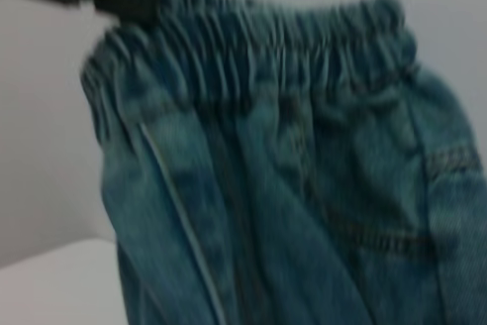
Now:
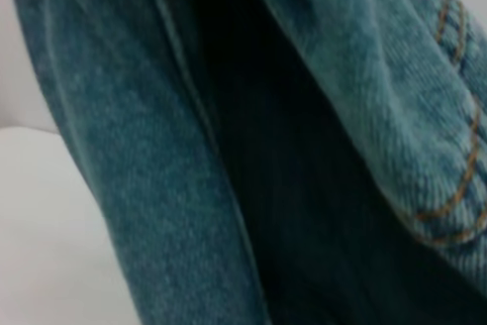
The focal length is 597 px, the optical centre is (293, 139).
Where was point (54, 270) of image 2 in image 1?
out of view
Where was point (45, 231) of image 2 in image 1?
out of view
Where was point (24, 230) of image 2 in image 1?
out of view
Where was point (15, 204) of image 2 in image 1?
[89, 309]
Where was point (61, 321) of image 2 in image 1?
out of view
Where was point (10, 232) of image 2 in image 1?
out of view
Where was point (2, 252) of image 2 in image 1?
out of view
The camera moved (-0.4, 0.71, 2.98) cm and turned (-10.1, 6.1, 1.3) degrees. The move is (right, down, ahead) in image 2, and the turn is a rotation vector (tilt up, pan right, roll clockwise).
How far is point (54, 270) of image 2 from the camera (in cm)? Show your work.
Match in image 1: out of view, so can't triangulate
Estimated depth ≈ 43.1 cm
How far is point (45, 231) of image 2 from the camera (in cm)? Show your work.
Match in image 1: out of view, so can't triangulate
Estimated depth ≈ 48.7 cm
